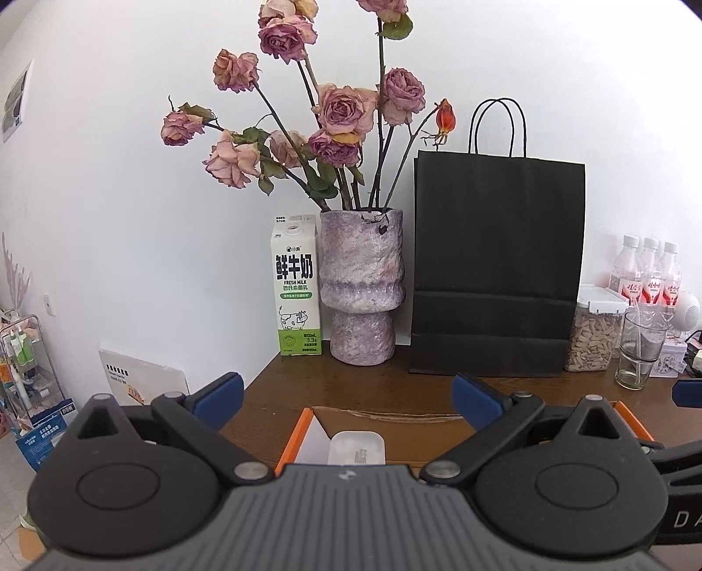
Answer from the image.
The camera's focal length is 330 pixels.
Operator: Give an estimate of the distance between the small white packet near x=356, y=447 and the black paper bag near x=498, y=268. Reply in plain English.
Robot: Looks like 32.9 cm.
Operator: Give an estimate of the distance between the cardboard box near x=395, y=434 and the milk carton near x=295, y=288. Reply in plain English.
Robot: Looks like 30.5 cm.
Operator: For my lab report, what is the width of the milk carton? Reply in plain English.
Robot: Best guess: 7.2 cm.
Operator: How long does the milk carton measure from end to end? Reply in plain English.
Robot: It measures roughly 23.6 cm.
